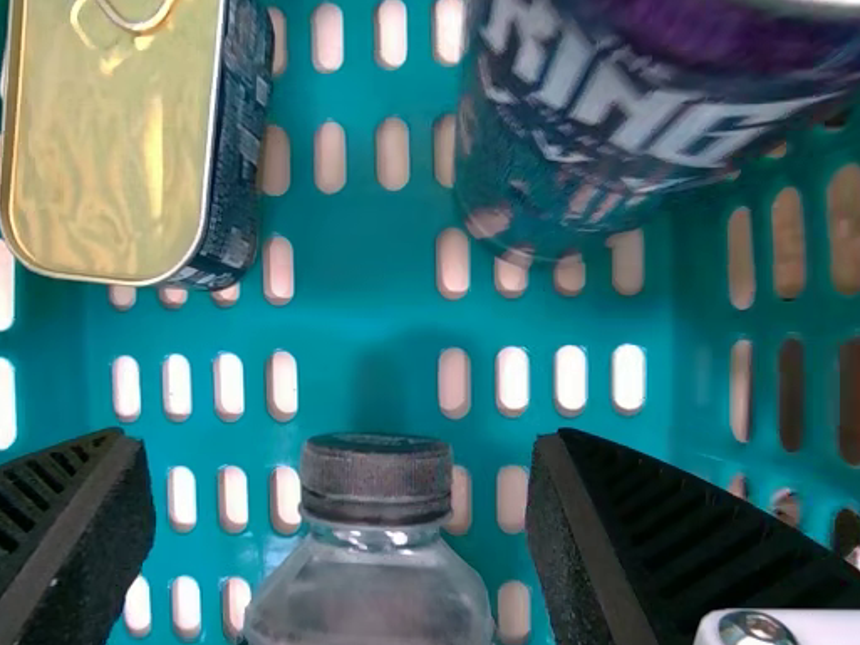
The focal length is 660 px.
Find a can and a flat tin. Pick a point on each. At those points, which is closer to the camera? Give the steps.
Can: at (585, 148), depth: about 9.2 cm
Flat tin: at (124, 138), depth: about 16.4 cm
Comparison: 9.2 < 16.4
Closer to the camera: can
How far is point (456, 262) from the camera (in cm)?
20.9
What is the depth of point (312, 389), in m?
0.216
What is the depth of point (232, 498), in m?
0.220
